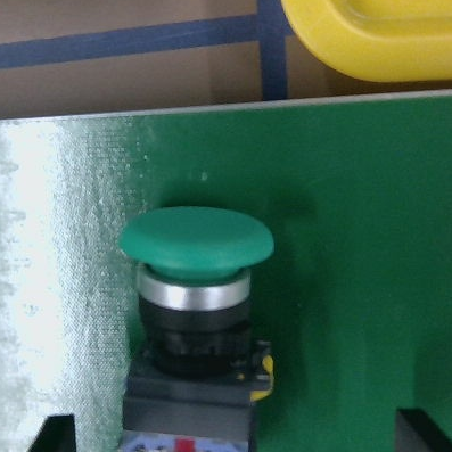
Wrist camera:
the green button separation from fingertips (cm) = 6.5
